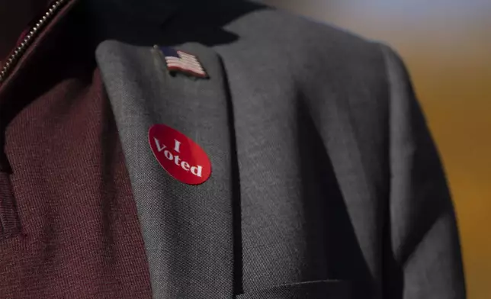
> Can you tell if point (332,74) is closer to the camera than point (117,99)?
No.
> In the actual world, the american flag lapel pin at pixel (181,62) is how far from the red i voted sticker at pixel (179,155)? Use a full sentence.
As the crow flies, the american flag lapel pin at pixel (181,62) to the red i voted sticker at pixel (179,155) is 4.5 cm.
> What's the distance to the red i voted sticker at pixel (179,155) from the camera position? Use a full sentence.
As far as I can tell, the red i voted sticker at pixel (179,155) is 31.0 cm from the camera.
